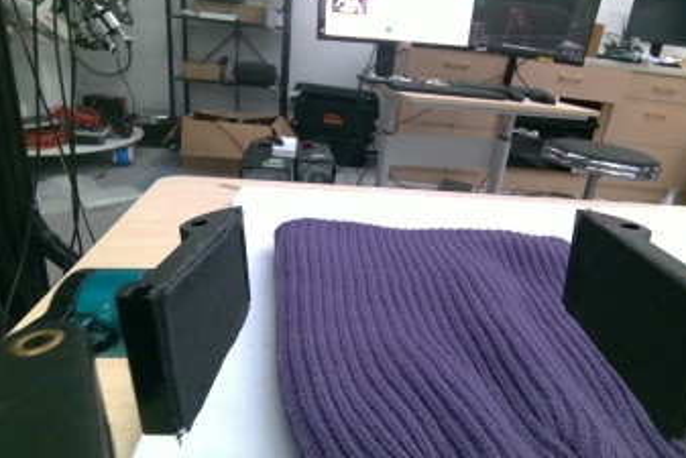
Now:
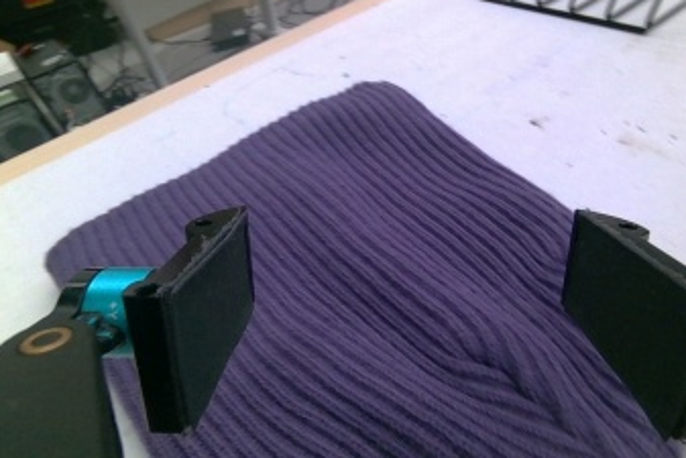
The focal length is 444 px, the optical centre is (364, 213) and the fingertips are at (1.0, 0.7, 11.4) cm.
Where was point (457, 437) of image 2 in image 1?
out of view
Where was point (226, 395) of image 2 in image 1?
[351, 352]
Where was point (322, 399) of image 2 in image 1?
[420, 386]
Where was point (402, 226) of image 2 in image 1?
[542, 333]
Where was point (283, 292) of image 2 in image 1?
[423, 323]
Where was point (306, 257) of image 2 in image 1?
[452, 312]
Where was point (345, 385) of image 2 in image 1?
[443, 386]
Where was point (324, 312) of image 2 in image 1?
[448, 348]
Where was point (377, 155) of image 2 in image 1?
[545, 285]
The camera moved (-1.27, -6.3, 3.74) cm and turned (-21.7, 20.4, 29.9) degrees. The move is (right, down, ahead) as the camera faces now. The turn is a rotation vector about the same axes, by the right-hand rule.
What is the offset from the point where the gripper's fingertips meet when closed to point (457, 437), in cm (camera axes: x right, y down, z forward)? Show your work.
Match in image 1: out of view, so can't triangulate
Depth ≈ 13.0 cm
Right of the camera = (x - centre x) · depth / focal length = (457 - 364) · 13.0 / 444 = 2.7 cm
Down from the camera = (y - centre y) · depth / focal length = (437 - 213) · 13.0 / 444 = 6.6 cm
From the fingertips = (right, down, depth) - fingertips = (2.7, 6.6, 13.0) - (1.0, 0.7, 11.4) = (1.7, 5.9, 1.6) cm
Would the fingertips close on that exact spot? no
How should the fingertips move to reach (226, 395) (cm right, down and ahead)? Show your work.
Match in image 1: (351, 352)
Lens distortion: small
Without the rotation = (351, 352) rotated by (21.7, -20.4, -29.9) degrees = (225, 217)
Disparity in y = 217 - 395 = -178 px
Pixels from centre = 217 - 213 = 4 px
Depth = (focal length · move down - pixels from centre · move ahead) / disparity = (444 · (-6.3) - 4 · 3.74) / (-178) = (-2797.2 - 14.96) / (-178) = -2812.16 / (-178) = 15.8 cm
Right of the camera = (x - centre x) · depth / focal length = (226 - 364) · 15.8 / 444 = -4.9 cm
Down from the camera = (y - centre y) · depth / focal length = (395 - 213) · 15.8 / 444 = 6.5 cm
From the fingertips = (right, down, depth) - fingertips = (-4.9, 6.5, 15.8) - (1.0, 0.7, 11.4) = (-5.9, 5.8, 4.4) cm
Would the fingertips close on that exact spot? no
